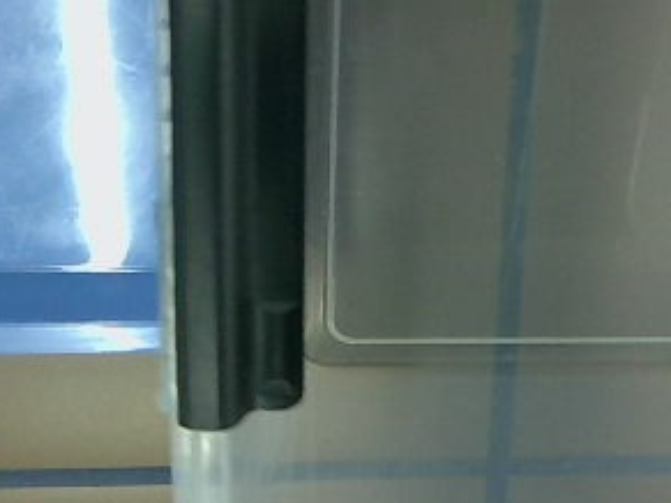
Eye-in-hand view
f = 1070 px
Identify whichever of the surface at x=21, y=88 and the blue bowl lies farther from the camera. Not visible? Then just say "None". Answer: None
I'm trying to tell which is farther from the camera, the surface at x=319, y=123 or the surface at x=653, y=444. Answer: The surface at x=653, y=444
Camera distance of the latch in metres? Not visible? Then just say "None". Answer: 0.242 meters
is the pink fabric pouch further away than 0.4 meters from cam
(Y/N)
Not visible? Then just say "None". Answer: None
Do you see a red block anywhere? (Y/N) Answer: N
Please determine how far apart the surface at x=501, y=229 and the surface at x=347, y=416 are. (in metres) Answer: 0.109 meters
